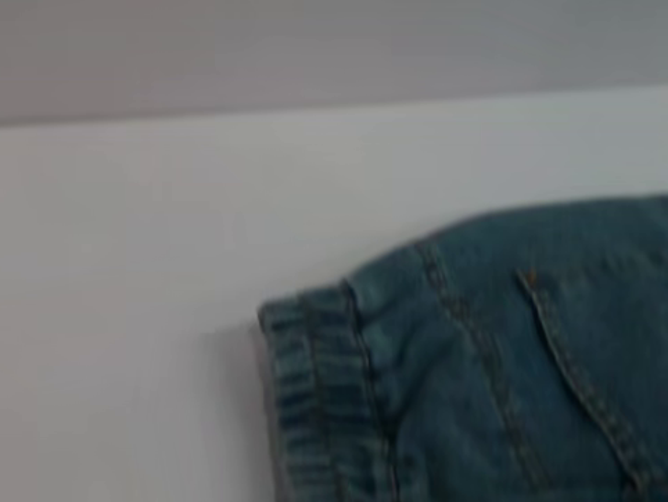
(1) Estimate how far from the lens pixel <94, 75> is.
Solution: 16.8 inches
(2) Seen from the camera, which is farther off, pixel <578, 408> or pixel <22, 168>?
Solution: pixel <22, 168>
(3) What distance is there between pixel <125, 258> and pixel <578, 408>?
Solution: 8.2 inches
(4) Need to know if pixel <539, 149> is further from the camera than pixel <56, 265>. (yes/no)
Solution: yes
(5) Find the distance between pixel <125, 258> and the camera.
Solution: 15.2 inches
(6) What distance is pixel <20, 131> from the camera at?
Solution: 17.2 inches
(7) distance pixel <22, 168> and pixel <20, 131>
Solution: 1.2 inches
